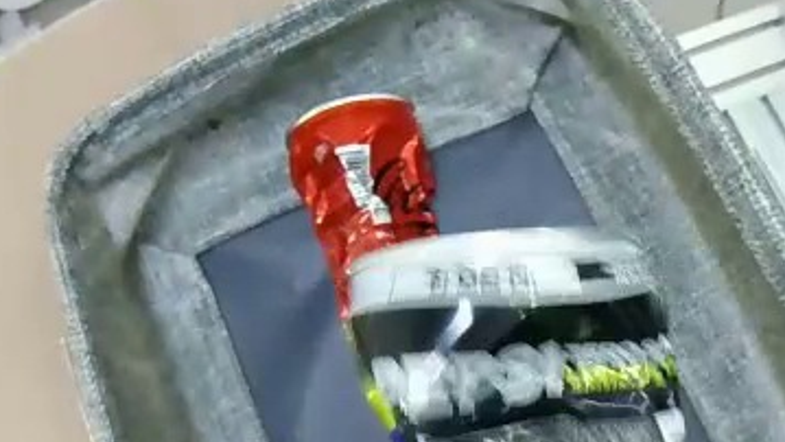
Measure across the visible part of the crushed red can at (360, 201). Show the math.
True size ≈ 4.7 cm
Endpoints: (312, 219), (432, 176)
Size in pixels = sqrt((432 - 312)^2 + (219 - 176)^2) = 127 px
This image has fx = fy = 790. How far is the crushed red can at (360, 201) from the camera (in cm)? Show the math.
Distance from the camera = focal length * true size / size in pixels = 790 * 4.7 / 127 = 29.2 cm
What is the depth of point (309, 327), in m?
0.320
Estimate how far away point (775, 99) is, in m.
0.463
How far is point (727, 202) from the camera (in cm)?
24.8
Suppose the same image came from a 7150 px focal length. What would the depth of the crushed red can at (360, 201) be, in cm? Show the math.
Distance from the camera = focal length * true size / size in pixels = 7150 * 4.7 / 127 = 264.6 cm
